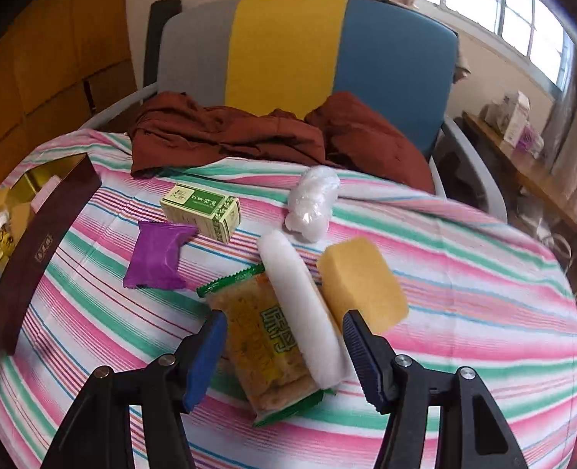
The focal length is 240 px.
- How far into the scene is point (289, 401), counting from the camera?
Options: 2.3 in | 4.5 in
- 4.5 in
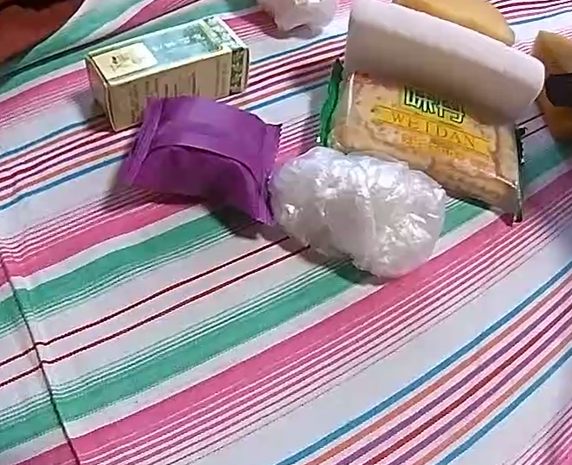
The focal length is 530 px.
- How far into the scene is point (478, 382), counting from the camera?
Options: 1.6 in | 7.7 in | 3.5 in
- 7.7 in
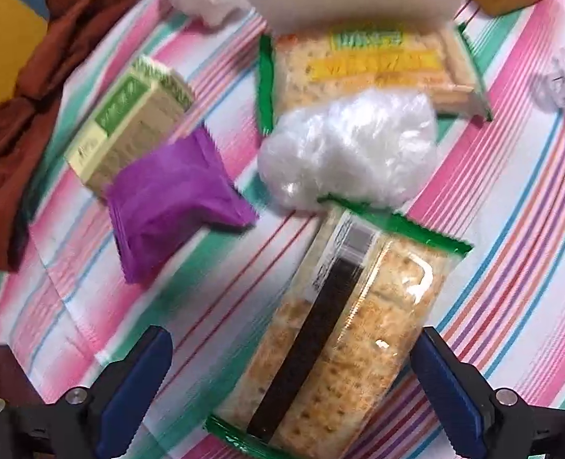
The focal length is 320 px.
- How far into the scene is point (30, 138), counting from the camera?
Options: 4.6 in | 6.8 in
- 6.8 in
